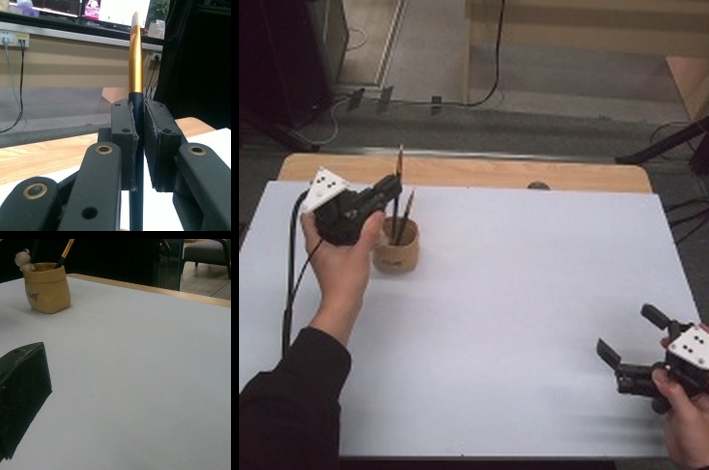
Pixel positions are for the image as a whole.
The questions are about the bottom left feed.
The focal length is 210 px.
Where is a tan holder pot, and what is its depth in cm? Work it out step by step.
Position in the image: (47, 288)
Edge pixels: (26, 291), (67, 284)
Apparent size = sqrt((67 - 26)^2 + (291 - 284)^2) = 42 px
Physical size ≈ 7.4 cm
Distance = focal length * physical size / apparent size = 210 * 7.4 / 42 = 37.0 cm
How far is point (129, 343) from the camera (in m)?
0.297
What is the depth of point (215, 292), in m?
2.623
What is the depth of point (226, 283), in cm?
292.6
